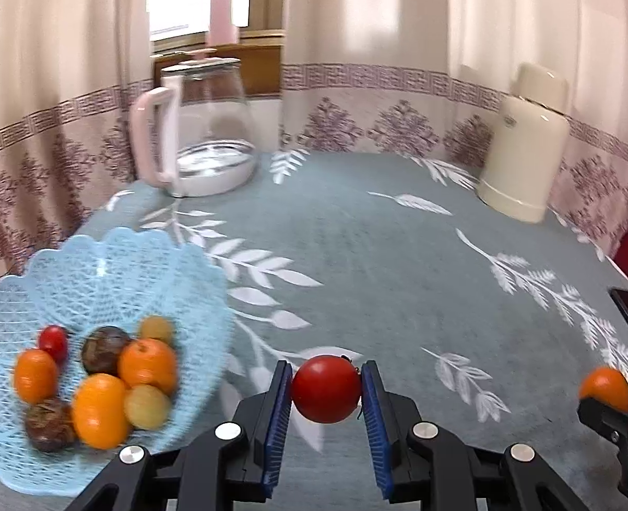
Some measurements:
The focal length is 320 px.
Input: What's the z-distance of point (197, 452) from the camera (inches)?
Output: 2.5
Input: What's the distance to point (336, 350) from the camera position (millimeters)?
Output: 217
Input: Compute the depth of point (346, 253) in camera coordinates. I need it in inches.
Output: 12.4
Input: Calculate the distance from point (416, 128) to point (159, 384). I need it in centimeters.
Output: 62.3
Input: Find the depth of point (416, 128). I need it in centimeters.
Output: 59.6
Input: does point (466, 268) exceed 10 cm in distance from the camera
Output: yes
